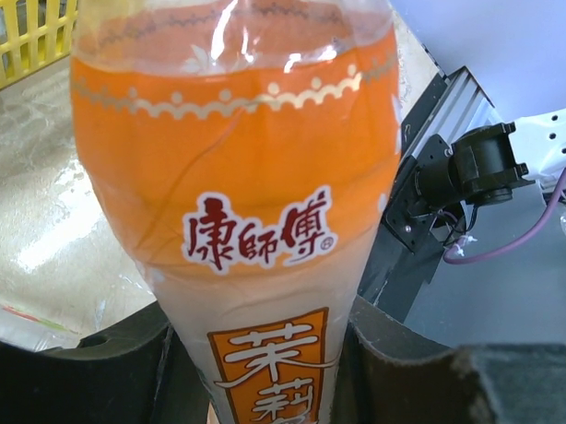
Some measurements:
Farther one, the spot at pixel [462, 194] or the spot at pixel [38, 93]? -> The spot at pixel [462, 194].
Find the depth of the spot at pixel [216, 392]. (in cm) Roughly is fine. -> Approximately 8 cm.
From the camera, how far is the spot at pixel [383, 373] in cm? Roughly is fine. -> Approximately 5 cm.
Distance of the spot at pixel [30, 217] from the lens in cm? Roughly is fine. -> Approximately 29 cm.
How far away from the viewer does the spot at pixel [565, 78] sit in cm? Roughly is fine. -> Approximately 57 cm.
